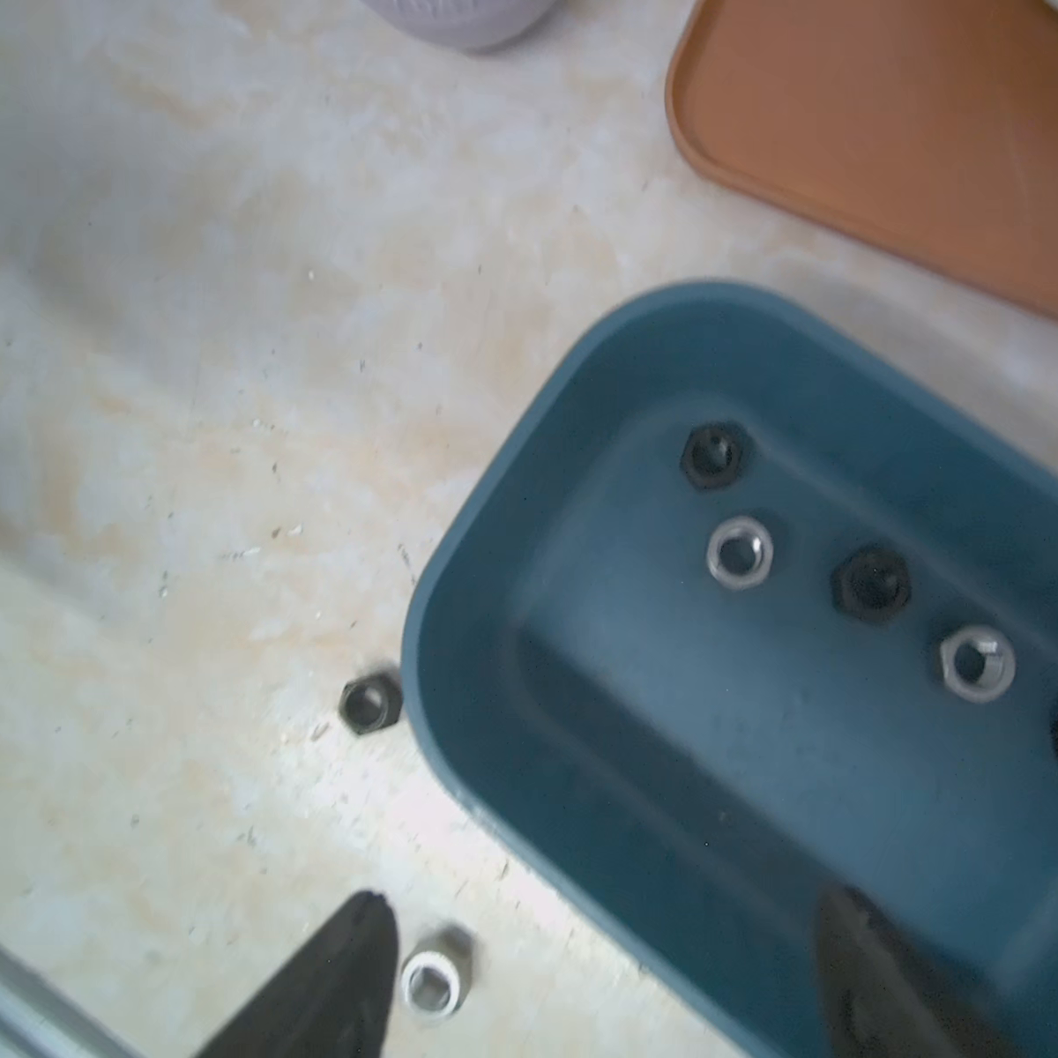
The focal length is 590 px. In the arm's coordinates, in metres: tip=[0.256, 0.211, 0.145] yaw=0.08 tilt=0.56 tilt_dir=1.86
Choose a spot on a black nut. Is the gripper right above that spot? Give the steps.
Black nut: at (868, 582)
Spot straight below the gripper: (656, 733)
Error right in the image: about 0.077 m
Error up in the image: about 0.054 m
Image right, in the arm's axes = (cos(yaw), sin(yaw)) = (cos(0.08), sin(0.08)) = (0.997, 0.080)
Image up, in the arm's axes = (-sin(yaw), cos(yaw)) = (-0.080, 0.997)
Move = error right * image right + error up * image up = 0.077 * (0.997, 0.080) + 0.054 * (-0.080, 0.997) = (0.072, 0.060) m
New position = tip + move = (0.256, 0.211) + (0.072, 0.060) = (0.328, 0.271) m
Length of the move = sqrt(0.072^2 + 0.060^2) = 0.094 m
Lined up (within 0.02 m)? 0.094 >= 0.02, so no
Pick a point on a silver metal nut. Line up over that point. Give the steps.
Silver metal nut: at (980, 685)
Spot straight below the gripper: (656, 733)
Error right in the image: about 0.113 m
Error up in the image: about 0.021 m
Image right, in the arm's axes = (cos(yaw), sin(yaw)) = (cos(0.08), sin(0.08)) = (0.997, 0.080)
Image up, in the arm's axes = (-sin(yaw), cos(yaw)) = (-0.080, 0.997)
Move = error right * image right + error up * image up = 0.113 * (0.997, 0.080) + 0.021 * (-0.080, 0.997) = (0.111, 0.030) m
New position = tip + move = (0.256, 0.211) + (0.111, 0.030) = (0.367, 0.241) m
Length of the move = sqrt(0.111^2 + 0.030^2) = 0.115 m
Lined up before moving (within 0.02 m)? 0.115 >= 0.02, so no
